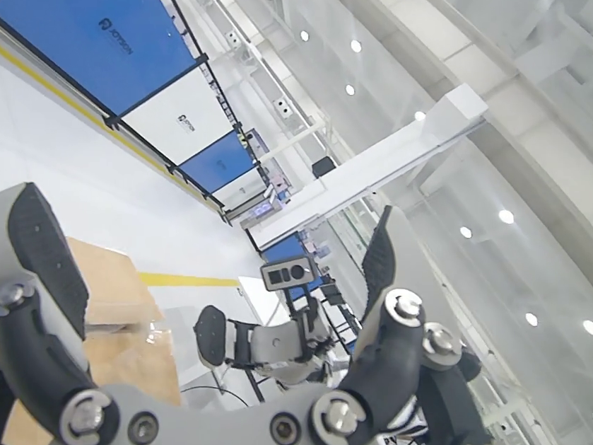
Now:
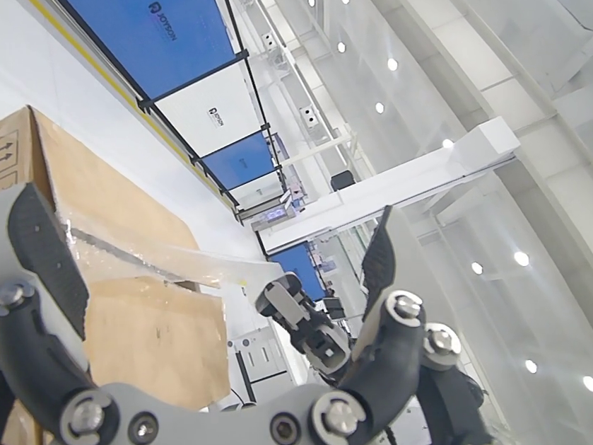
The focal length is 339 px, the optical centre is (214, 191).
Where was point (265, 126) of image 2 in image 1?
[237, 125]
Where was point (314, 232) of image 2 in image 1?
[302, 221]
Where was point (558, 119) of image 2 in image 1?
[521, 77]
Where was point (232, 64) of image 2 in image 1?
[193, 69]
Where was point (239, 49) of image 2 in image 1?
[198, 54]
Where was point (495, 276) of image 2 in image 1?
[484, 238]
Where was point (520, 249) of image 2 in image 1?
[504, 207]
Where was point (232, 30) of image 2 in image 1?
[188, 36]
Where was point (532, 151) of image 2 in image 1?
[500, 112]
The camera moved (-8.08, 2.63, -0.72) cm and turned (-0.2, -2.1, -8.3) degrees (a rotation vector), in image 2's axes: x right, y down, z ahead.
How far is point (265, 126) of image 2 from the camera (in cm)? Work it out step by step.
Same point in image 1: (237, 125)
Lens distortion: small
With the camera's turn undone = (237, 125) rotated by (0.2, 2.1, 8.3) degrees = (259, 128)
Parallax in x = 259 − 265 = -6 px, too small to triangulate
Depth ≈ 445.7 cm
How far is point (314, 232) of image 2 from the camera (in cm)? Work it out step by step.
Same point in image 1: (302, 221)
Lens distortion: small
With the camera's turn undone = (302, 221) rotated by (0.2, 2.1, 8.3) degrees = (310, 234)
Parallax in x = 310 − 314 = -4 px, too small to triangulate
Depth ≈ 760.8 cm
